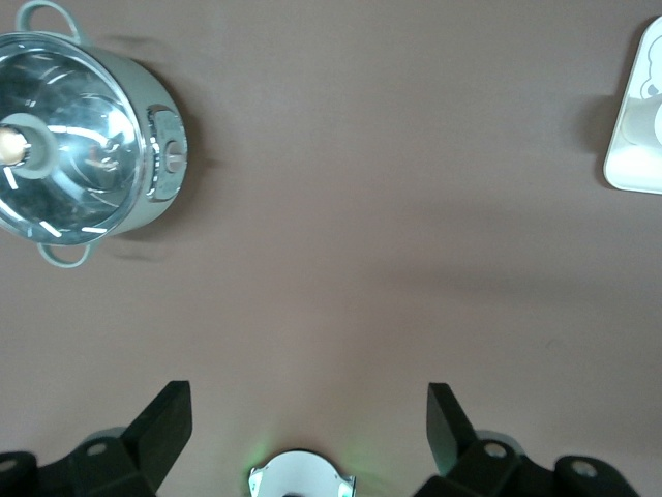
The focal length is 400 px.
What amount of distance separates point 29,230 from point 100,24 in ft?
0.98

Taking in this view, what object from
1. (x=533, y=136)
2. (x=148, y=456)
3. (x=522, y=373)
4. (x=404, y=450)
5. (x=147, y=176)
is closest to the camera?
(x=148, y=456)

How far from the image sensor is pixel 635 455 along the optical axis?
672mm

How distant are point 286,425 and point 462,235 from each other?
0.44 metres

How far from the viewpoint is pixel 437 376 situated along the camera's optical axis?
65.9 centimetres

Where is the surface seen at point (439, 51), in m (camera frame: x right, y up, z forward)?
(0.141, 0.270, 0.534)

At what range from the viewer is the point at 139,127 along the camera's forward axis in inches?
18.10

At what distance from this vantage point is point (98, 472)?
0.10m

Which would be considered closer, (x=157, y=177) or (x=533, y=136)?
(x=157, y=177)

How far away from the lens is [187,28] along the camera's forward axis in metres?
0.55

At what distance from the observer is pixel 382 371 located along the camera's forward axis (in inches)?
26.13

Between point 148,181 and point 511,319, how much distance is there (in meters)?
0.56

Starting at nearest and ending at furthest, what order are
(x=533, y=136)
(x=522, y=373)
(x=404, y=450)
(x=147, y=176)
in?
1. (x=147, y=176)
2. (x=533, y=136)
3. (x=522, y=373)
4. (x=404, y=450)

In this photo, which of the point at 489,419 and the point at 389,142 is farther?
the point at 489,419

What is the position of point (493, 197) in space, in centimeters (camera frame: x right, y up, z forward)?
(23.1, 8.1, 57.9)

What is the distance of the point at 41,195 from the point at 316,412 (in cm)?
53.1

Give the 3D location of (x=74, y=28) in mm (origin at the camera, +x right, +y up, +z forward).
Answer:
(-291, 252, 446)

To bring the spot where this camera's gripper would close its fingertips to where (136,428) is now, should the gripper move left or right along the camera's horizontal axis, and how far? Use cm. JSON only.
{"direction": "left", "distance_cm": 4.9}

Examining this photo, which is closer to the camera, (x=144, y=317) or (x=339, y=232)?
(x=339, y=232)

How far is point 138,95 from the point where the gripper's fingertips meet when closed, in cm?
45.1

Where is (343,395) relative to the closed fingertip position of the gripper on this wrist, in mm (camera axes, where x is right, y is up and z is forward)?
(27, -179, 516)

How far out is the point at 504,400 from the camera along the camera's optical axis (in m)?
0.66

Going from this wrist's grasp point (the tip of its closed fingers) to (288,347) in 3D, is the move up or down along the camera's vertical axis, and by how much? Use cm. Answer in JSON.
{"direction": "down", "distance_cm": 9.4}

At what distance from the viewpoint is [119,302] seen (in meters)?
0.67

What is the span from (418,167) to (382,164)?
0.05m

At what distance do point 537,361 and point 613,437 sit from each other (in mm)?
197

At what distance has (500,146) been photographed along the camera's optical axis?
0.56 metres
